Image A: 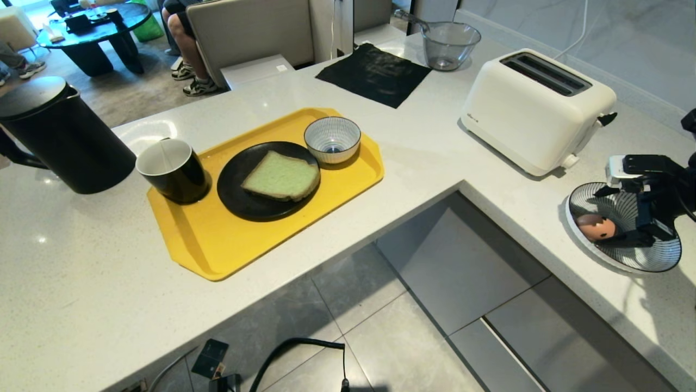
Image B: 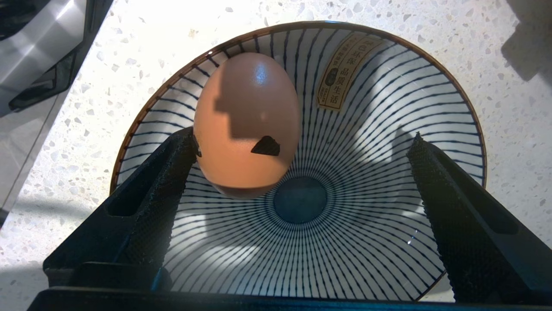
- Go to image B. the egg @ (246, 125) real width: 4.0 cm
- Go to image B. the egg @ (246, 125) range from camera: 9.5 cm
